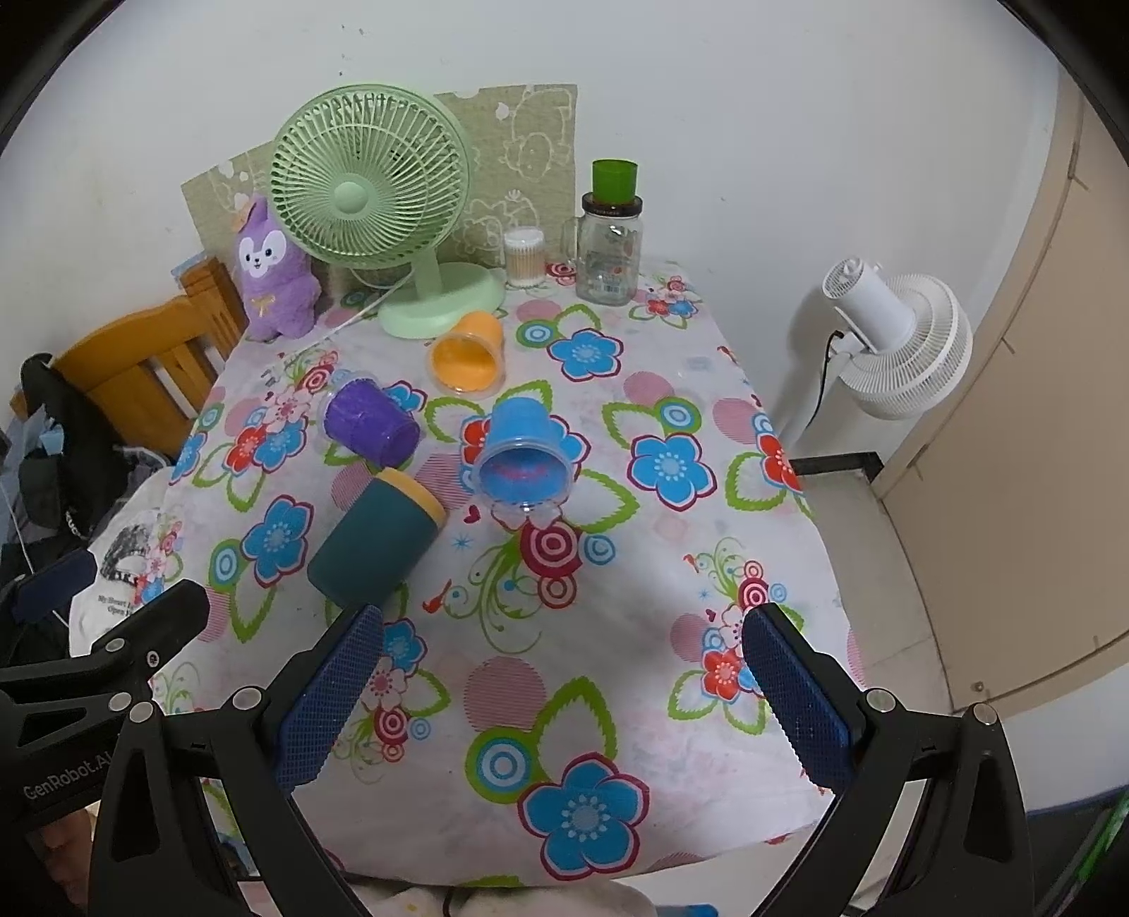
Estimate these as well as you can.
(1) Leave the rightmost of the two items and take the other. Which one gets taken, the purple plush toy or the blue cup at (523,466)?
[1] the purple plush toy
[2] the blue cup
Solution: 1
(2) If the arm drove the camera straight at either of the green desk fan or the purple plush toy at the same speed, which would leave more time to stop before impact?
[1] the purple plush toy
[2] the green desk fan
Solution: 1
(3) Under the rule 'ignore the orange cup at (464,357) unless it is the nearer of it and the green desk fan to the lens', is the orange cup at (464,357) ignored?
[1] no
[2] yes
Solution: 2
(4) A box must be placed so both the green lid and the green desk fan are to its right in the image. Which one should it sit just beside, the green lid or the green desk fan?
[1] the green lid
[2] the green desk fan
Solution: 2
(5) If you rotated the image a full 360 degrees, which side of the green lid would the purple plush toy be on, right or left?
[1] left
[2] right
Solution: 1
(6) Suppose the picture is drawn on a screen starting at its bottom row. Which shows up first, the purple plush toy or the blue cup at (523,466)?
[1] the purple plush toy
[2] the blue cup
Solution: 2
